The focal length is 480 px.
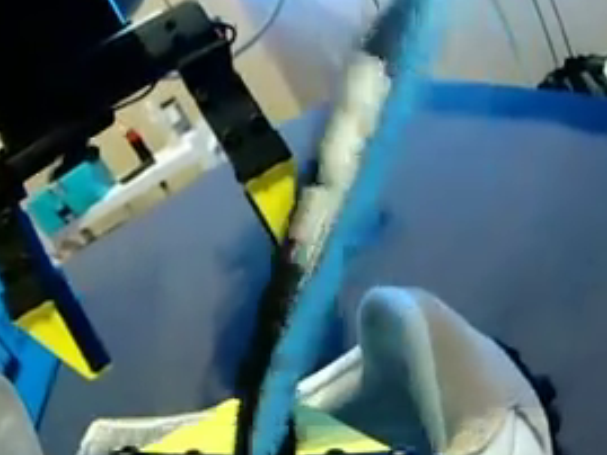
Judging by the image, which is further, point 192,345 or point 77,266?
point 77,266

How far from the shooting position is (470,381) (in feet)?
0.351

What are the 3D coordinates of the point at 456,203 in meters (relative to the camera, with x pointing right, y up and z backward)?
(0.127, 0.019, -0.380)

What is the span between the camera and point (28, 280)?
0.535 feet

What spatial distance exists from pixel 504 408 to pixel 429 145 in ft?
1.440

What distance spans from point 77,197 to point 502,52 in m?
2.012

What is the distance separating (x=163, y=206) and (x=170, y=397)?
1.923ft

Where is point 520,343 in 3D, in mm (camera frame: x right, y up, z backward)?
(115, -61, -229)

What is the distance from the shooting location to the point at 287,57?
201.1 centimetres

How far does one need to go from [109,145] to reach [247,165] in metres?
2.190

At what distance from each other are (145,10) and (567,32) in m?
2.071

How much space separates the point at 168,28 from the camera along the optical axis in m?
0.166

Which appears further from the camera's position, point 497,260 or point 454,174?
point 454,174

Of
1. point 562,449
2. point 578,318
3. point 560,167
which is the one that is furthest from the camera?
point 560,167

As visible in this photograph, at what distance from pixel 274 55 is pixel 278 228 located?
1988 millimetres

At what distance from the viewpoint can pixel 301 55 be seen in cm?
200.6

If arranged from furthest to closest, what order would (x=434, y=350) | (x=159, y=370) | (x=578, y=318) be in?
(x=159, y=370)
(x=578, y=318)
(x=434, y=350)

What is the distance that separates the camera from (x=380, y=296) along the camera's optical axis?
12.5 cm

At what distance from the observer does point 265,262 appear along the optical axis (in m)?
0.461

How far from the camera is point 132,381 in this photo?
37.8 centimetres

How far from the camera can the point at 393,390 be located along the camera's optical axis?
13.0 centimetres

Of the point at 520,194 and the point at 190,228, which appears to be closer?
the point at 520,194

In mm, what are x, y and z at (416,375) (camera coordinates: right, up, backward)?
(29, -37, -114)
